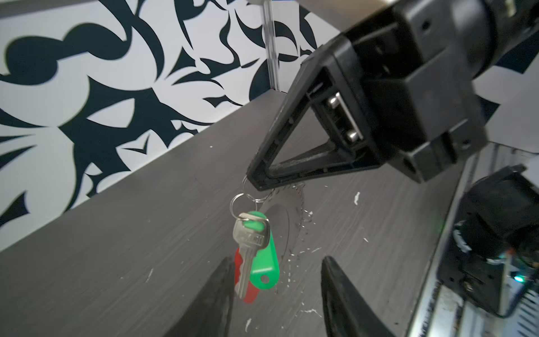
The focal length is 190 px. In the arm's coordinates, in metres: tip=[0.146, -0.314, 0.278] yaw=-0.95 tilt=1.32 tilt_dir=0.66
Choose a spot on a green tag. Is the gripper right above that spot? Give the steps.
Green tag: pixel (264, 267)
Spot straight below the gripper: below the picture
Offset right in the picture ≈ -0.011 m
Offset up in the picture ≈ 0.014 m
Picture right, in the arm's axes = (cos(yaw), sin(yaw)) = (cos(-0.95), sin(-0.95)) = (0.582, -0.813)
Picture up, in the arm's axes = (-sin(yaw), cos(yaw)) = (0.813, 0.582)
Move = offset right × picture right + offset up × picture up = -0.011 × (0.582, -0.813) + 0.014 × (0.813, 0.582) = (0.005, 0.017) m
Goal = tip + move = (0.146, -0.314) + (0.005, 0.017) = (0.151, -0.297) m
Distance to move = √(0.005² + 0.017²) = 0.018 m
Lined up (within 0.02 m)? 0.018 < 0.02, so yes
